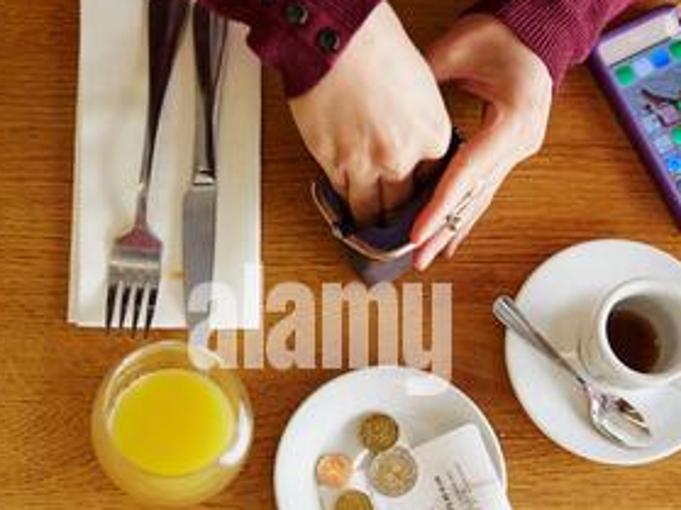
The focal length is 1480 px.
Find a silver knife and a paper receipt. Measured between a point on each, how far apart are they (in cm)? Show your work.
Silver knife: at (203, 176), depth ≈ 82.1 cm
Paper receipt: at (428, 508), depth ≈ 81.4 cm
Gap in the image plane ≈ 22.1 cm
Depth gap = 82.1 − 81.4 = 0.7 cm
Distance = √(gap in the image plane² + depth gap²) = √(22.1² + 0.7²) = 22.1 cm
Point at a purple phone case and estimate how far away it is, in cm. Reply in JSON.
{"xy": [655, 159], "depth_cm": 83.9}
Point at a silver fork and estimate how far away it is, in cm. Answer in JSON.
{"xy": [140, 237], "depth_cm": 81.6}
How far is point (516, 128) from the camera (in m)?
0.793
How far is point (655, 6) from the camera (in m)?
0.863
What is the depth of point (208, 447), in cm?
79.2
